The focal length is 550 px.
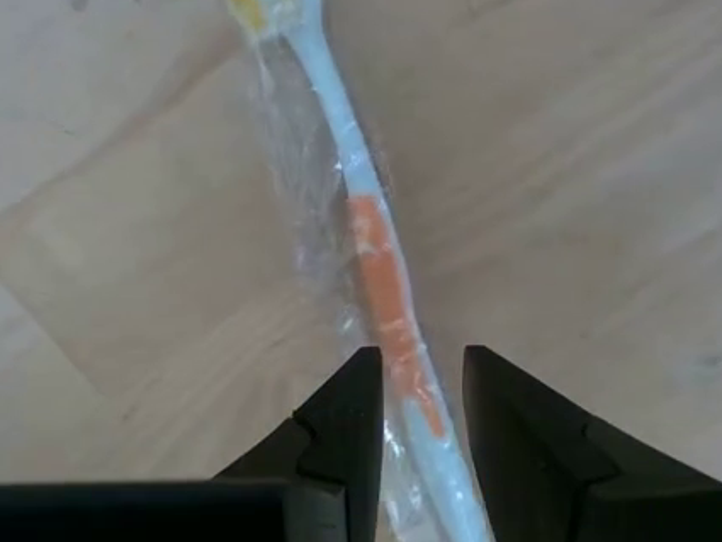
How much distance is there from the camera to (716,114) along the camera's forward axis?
0.376 feet

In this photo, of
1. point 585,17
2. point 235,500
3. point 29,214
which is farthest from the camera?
point 29,214

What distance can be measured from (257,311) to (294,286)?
0.039 ft

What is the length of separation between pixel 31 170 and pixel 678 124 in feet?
0.47

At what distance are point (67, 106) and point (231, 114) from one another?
0.121ft

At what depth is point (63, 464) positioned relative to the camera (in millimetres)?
155

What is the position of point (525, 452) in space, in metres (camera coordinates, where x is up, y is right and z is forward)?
(-0.024, 0.022, 0.073)

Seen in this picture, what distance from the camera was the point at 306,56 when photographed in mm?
115

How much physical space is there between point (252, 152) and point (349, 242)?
30mm

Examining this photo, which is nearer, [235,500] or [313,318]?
[235,500]

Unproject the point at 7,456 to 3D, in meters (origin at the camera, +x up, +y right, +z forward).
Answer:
(-0.052, -0.099, 0.155)

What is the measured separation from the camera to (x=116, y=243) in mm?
132

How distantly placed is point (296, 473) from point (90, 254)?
9.7 cm

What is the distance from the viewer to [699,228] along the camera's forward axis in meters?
0.12

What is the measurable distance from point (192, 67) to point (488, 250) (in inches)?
3.02

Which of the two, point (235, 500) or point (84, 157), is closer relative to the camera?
point (235, 500)

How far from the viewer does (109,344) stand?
141 millimetres

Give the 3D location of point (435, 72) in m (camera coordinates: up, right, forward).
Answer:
(0.042, 0.016, 0.115)

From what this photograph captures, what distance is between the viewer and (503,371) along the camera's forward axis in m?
0.09

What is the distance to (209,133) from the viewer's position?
12.2 centimetres

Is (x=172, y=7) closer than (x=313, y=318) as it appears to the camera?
Yes

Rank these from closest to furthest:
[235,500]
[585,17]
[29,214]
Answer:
[235,500] < [585,17] < [29,214]

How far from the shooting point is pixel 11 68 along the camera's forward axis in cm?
12.0
